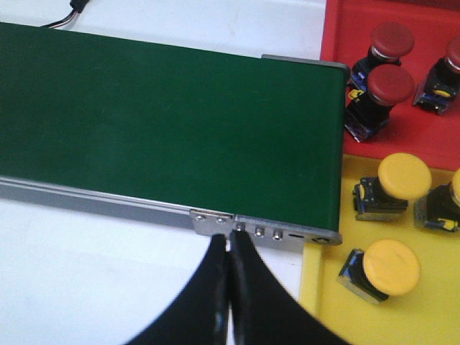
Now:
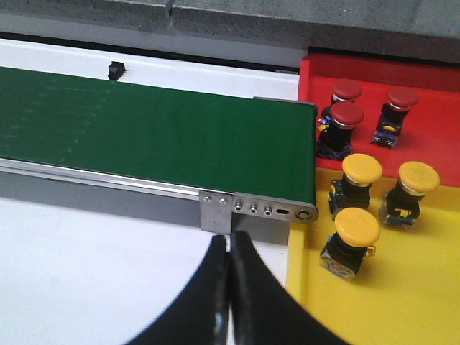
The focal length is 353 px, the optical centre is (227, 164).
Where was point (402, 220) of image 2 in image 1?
[445, 228]
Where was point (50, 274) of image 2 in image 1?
[25, 293]
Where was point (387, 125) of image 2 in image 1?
[439, 89]
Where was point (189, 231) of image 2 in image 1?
[183, 235]
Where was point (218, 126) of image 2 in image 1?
[215, 106]
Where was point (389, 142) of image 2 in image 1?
[437, 107]
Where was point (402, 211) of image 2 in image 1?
[446, 222]
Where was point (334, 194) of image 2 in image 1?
[363, 198]
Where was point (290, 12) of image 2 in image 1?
out of view
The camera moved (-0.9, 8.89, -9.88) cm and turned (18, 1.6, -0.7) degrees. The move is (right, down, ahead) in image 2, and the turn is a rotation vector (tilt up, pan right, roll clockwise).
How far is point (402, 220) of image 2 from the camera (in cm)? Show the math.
Same point in image 1: (445, 228)
Lens distortion: small
Without the rotation = (445, 228) rotated by (-18, -1.6, 0.7) degrees = (454, 355)
Parallax in y = 355 - 220 = 135 px
Pixels from centre = 355 - 164 = 191 px
Depth = (focal length * move down - pixels from centre * move ahead) / parallax = (353 * 8.89 - 191 * (-9.88)) / 135 = (3138.17 - (-1887.08)) / 135 = 5025.25 / 135 = 37.2 cm
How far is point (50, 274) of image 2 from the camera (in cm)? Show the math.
Same point in image 1: (25, 293)
Lens distortion: small
Without the rotation = (25, 293) rotated by (-18, -1.6, 0.7) degrees = (-32, 441)
Parallax in y = 441 - 274 = 167 px
Pixels from centre = 441 - 164 = 277 px
Depth = (focal length * move down - pixels from centre * move ahead) / parallax = (353 * 8.89 - 277 * (-9.88)) / 167 = (3138.17 - (-2736.76)) / 167 = 5874.93 / 167 = 35.2 cm
